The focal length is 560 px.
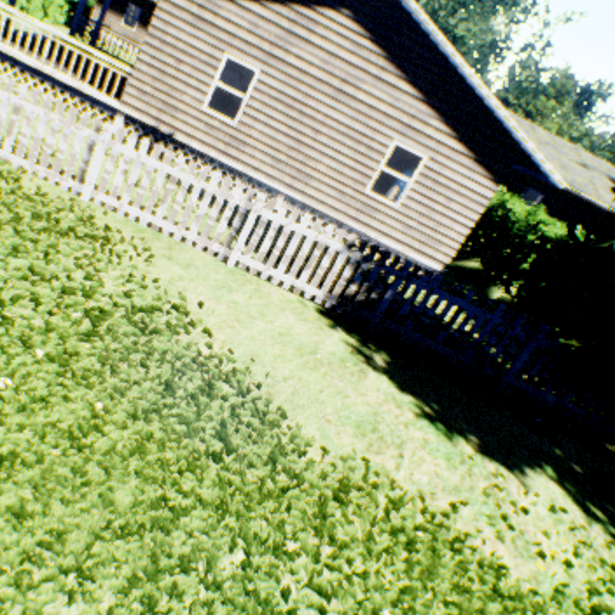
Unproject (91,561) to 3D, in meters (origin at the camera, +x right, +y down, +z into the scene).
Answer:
(-1.27, 1.48, 3.19)

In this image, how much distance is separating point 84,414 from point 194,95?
12465 mm

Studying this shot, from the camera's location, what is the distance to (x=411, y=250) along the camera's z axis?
16.3 metres

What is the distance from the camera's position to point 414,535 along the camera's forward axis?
5.02 meters

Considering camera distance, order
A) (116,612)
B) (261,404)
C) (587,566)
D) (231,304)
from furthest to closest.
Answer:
(231,304) → (587,566) → (261,404) → (116,612)

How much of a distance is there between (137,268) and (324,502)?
374cm

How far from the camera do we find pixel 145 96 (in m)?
14.7

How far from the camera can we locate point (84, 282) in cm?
597

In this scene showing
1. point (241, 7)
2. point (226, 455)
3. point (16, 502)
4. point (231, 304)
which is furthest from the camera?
point (241, 7)

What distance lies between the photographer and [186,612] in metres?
3.32

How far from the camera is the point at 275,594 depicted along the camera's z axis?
12.2 ft

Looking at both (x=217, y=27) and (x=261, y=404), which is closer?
(x=261, y=404)

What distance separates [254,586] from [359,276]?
5.70 meters

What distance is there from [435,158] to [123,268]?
10969 mm

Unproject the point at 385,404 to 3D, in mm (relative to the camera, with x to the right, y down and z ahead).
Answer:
(926, 1189, 7142)

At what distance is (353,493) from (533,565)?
1.98 m

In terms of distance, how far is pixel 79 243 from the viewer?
6.71 metres

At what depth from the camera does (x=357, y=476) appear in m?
5.33

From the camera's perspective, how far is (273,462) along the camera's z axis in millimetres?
4932

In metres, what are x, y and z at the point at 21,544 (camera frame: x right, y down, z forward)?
(-1.63, 1.34, 3.06)

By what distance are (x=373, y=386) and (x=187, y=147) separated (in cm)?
1052

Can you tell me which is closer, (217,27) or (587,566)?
(587,566)
